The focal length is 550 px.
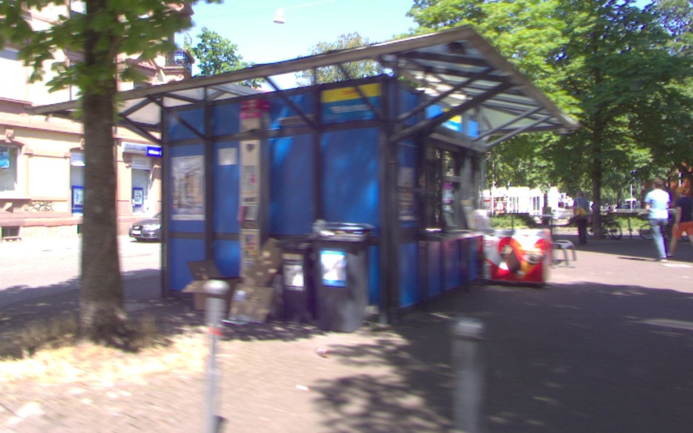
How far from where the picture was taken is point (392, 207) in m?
6.10

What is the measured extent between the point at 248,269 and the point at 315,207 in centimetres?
116

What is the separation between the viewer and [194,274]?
6.92 meters

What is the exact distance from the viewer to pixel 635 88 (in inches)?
733

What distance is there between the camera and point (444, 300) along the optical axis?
7.70 meters

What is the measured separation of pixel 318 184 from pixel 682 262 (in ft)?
37.1

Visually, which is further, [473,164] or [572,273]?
[572,273]

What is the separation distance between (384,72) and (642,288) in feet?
19.5

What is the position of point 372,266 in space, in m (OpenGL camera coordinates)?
(0.28, -0.54, -6.24)

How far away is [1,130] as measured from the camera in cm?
2040

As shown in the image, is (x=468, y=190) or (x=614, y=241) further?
(x=614, y=241)

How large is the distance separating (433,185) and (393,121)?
1810mm

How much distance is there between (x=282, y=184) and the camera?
6.82 metres

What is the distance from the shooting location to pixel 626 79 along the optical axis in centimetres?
1925

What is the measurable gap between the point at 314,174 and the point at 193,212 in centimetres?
207

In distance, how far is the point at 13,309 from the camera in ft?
23.0

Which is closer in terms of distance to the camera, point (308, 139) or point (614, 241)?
point (308, 139)

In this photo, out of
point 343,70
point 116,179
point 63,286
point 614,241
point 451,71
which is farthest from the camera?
point 614,241

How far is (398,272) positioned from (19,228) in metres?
20.5

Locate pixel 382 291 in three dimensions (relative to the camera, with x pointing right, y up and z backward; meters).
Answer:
(0.39, -0.81, -6.19)

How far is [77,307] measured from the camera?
23.3 feet

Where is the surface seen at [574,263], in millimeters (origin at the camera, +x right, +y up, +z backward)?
(5297, -1064, -13399)

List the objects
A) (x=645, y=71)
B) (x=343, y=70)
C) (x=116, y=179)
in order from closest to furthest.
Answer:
(x=116, y=179) < (x=343, y=70) < (x=645, y=71)
